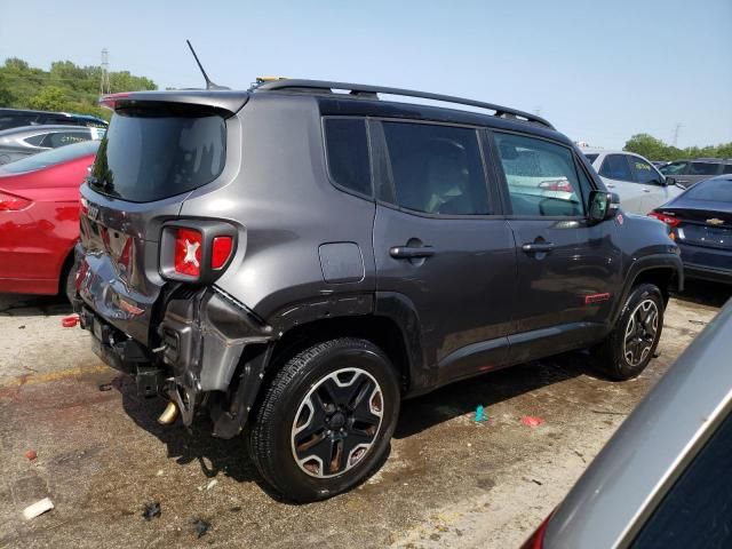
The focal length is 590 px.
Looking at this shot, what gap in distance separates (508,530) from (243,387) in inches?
55.4

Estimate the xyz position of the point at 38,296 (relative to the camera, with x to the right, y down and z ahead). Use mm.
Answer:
(-3272, 223, 5930)

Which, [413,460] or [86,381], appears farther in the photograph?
[86,381]

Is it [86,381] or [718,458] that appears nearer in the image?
[718,458]

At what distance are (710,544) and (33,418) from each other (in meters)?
3.65

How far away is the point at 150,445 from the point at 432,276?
6.02 ft

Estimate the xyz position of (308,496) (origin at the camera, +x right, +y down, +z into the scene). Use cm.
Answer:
(-28, 106, 284)

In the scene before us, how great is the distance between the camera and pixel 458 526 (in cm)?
277

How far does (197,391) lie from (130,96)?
1.59 metres

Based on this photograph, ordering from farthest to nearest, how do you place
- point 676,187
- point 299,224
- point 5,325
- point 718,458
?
point 676,187 → point 5,325 → point 299,224 → point 718,458

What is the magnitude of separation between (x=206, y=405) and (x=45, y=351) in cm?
264

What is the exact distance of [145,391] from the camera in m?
2.69

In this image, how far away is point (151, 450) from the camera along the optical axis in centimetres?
327

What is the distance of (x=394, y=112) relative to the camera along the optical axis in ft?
10.2

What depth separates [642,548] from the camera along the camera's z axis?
0.98m

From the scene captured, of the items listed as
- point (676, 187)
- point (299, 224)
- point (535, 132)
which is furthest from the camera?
point (676, 187)

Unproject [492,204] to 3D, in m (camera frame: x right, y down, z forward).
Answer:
(0.74, -0.41, 3.48)

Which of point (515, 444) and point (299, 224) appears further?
point (515, 444)

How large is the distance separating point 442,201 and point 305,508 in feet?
5.65

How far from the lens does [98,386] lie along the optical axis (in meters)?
4.03

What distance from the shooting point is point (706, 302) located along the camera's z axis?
769 cm

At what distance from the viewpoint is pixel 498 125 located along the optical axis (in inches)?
143

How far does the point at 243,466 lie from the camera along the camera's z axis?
319 cm
